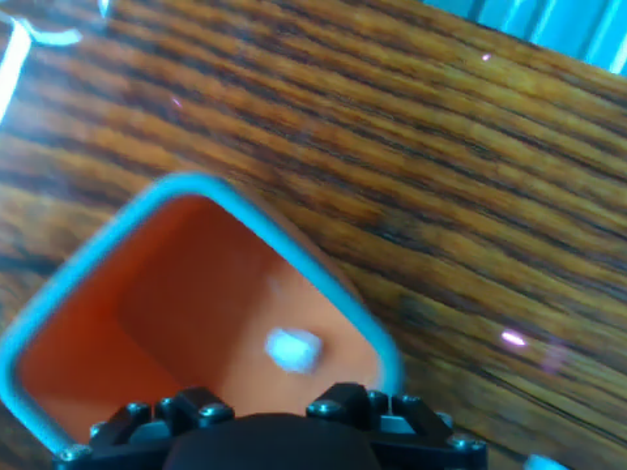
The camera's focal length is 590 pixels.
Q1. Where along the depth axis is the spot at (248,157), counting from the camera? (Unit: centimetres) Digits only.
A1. 41.5

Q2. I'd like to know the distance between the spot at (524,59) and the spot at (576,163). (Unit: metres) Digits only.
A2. 0.079

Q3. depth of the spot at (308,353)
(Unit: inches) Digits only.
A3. 16.4

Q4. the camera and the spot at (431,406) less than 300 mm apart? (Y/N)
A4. N

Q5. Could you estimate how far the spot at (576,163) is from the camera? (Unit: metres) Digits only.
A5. 0.414

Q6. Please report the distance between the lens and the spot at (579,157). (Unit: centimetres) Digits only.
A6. 41.4

